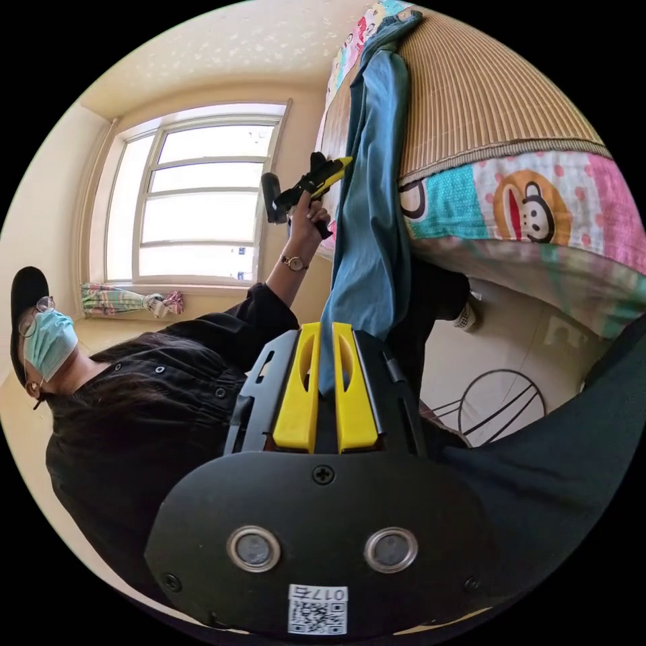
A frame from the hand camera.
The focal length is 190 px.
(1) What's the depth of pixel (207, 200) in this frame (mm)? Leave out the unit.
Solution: 1212
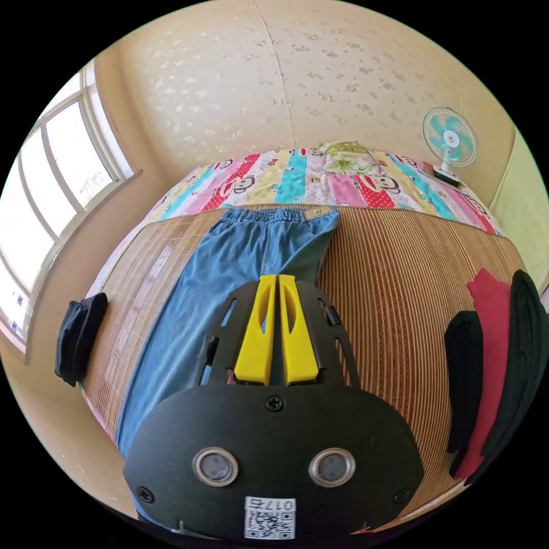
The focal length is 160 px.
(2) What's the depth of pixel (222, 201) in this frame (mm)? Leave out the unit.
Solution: 576
